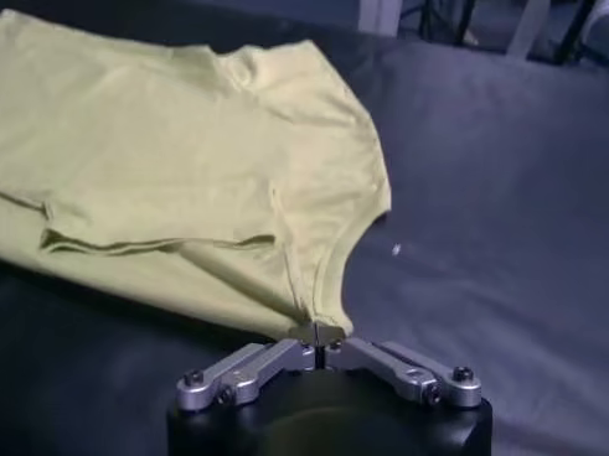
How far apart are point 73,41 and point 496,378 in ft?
1.97

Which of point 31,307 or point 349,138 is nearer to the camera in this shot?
point 31,307

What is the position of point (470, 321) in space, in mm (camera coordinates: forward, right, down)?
(285, 115, 65)

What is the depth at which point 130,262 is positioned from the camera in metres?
0.29

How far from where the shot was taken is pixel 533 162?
1.325 feet

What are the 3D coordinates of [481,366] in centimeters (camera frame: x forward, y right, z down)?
(26.4, 11.4, 8.9)

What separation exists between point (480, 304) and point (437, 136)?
7.82 inches

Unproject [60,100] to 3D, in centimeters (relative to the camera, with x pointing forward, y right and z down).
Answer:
(43.3, -26.4, -13.7)

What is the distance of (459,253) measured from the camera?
0.33 meters

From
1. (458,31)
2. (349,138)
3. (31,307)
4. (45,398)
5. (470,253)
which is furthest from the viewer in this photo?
(458,31)

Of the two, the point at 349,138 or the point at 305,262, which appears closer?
the point at 305,262

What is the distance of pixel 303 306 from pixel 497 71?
43.2 cm

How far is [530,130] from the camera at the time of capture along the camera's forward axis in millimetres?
438

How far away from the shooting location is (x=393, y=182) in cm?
37.6

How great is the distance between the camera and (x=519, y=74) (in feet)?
1.69

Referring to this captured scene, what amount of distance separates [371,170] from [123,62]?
336mm

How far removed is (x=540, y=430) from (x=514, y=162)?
0.25 metres

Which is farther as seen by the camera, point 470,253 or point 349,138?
point 349,138

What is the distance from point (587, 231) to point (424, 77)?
10.22 inches

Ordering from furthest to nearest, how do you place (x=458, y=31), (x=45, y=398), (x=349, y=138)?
(x=458, y=31), (x=349, y=138), (x=45, y=398)

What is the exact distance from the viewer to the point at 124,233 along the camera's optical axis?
0.29 meters

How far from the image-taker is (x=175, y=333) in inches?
10.63

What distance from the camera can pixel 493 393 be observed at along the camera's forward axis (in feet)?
0.83
